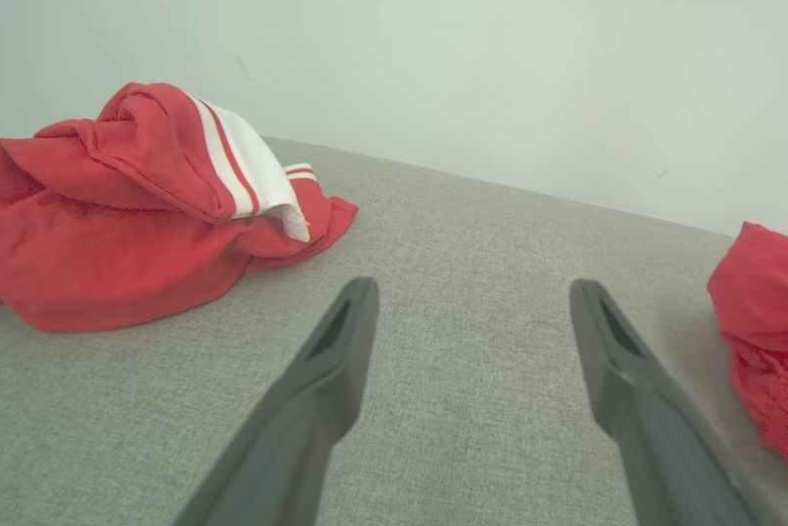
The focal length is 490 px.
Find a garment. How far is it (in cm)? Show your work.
Pixel: (123, 210)
Opposite edges: (90, 120), (171, 313)
Apparent size = sqrt((171 - 90)^2 + (313 - 120)^2) = 209 px
True size: about 9.8 cm
Distance = focal length * true size / apparent size = 490 * 9.8 / 209 = 23.0 cm
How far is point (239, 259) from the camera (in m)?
0.263
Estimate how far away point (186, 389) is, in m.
0.217
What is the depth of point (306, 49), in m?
0.612
